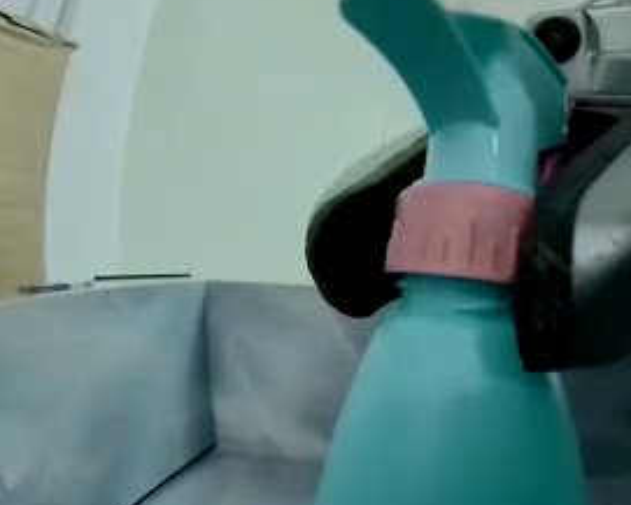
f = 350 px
Query: how far the pink collar at column 457, row 231 from the spot at pixel column 566, row 450
Give it in m.
Result: 0.04 metres
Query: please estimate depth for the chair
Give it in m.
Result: The camera can't see the chair from here.
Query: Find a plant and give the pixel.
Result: I can't see the plant here.
Query: depth from camera for the spot at pixel column 436, row 475
Give it in m.
Result: 0.04 metres
Query: In this photo, does the spot at pixel column 320, row 378 lie less than 0.11 metres from the point the shot was taken from? True or false?
Result: false
